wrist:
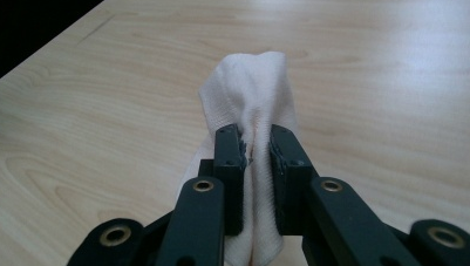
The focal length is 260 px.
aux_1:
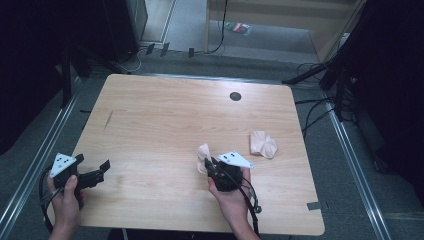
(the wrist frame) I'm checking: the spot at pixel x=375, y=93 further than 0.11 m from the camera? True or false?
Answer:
True.
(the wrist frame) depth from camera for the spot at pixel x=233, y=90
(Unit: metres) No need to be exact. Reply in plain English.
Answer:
The spot at pixel x=233, y=90 sits about 0.12 m away.
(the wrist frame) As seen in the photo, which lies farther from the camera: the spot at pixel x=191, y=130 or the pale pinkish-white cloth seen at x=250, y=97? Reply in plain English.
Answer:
The farther one is the spot at pixel x=191, y=130.
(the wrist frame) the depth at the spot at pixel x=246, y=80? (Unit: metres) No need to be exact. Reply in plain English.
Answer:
Its depth is about 0.13 m.
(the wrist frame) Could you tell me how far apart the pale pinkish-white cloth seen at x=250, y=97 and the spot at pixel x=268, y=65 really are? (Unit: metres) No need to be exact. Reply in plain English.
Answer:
I'd say 0.03 m.
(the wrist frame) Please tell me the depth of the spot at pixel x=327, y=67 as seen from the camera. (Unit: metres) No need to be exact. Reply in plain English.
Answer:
I'd say 0.25 m.
